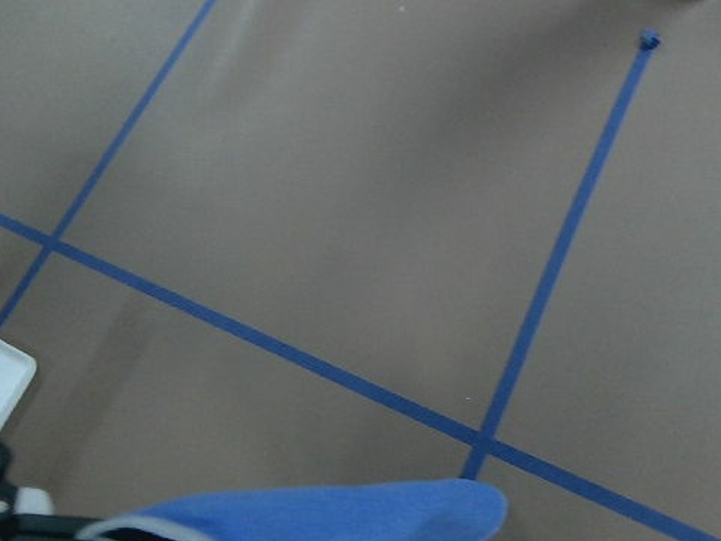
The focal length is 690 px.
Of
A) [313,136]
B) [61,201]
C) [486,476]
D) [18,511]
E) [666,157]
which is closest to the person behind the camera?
[18,511]

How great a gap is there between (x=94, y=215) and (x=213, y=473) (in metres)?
0.252

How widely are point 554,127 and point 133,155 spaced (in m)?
0.359

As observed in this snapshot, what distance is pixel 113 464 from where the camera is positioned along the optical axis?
50.3 centimetres

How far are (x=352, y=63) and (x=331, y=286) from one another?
7.96 inches

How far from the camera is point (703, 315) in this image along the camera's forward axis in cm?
43.1

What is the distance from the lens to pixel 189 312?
0.533m

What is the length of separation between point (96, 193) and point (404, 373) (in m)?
0.322

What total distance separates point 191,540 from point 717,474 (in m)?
0.314

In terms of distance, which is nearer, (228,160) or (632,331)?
(632,331)

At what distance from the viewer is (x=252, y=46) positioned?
2.033ft

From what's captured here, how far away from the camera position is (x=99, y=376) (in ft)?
1.750

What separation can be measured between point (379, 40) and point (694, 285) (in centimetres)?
32.2

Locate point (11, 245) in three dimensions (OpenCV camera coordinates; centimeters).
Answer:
(-30.2, -2.2, 60.7)

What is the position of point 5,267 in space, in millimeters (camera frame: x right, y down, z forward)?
(-303, -3, 599)

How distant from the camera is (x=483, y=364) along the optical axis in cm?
45.8

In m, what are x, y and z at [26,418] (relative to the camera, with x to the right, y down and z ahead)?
(-0.254, 0.112, 0.537)

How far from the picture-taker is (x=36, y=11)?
2.358 ft

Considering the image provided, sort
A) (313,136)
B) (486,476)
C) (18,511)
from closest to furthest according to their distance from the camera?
(18,511) → (486,476) → (313,136)

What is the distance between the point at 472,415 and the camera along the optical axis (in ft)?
1.467

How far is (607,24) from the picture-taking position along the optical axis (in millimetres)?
529

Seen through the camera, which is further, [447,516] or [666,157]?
[666,157]

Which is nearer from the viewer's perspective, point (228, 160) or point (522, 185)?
point (522, 185)
